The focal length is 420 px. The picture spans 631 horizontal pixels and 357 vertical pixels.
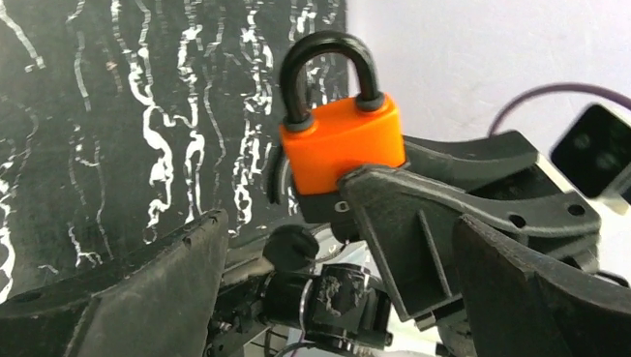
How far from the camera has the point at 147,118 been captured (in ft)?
1.135

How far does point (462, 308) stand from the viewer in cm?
18.8

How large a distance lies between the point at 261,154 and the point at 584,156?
13.18 inches

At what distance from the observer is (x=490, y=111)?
0.592m

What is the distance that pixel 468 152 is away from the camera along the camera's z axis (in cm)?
20.4

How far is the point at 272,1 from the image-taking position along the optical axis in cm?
48.4

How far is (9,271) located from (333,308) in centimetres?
25.7

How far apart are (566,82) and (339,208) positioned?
517mm

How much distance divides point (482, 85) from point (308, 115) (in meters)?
0.525

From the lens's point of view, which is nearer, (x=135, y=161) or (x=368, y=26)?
(x=135, y=161)

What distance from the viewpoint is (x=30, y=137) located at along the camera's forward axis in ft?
0.895

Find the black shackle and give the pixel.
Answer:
(330, 49)

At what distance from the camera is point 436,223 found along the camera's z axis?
16.7 cm

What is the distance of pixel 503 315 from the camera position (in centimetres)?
10.0

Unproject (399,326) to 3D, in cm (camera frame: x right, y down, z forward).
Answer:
(8.5, 14.9, 41.8)

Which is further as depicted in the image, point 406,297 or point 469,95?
point 469,95

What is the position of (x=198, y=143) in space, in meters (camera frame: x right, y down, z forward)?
(-0.107, -0.032, 0.396)

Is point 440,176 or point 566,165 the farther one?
point 566,165
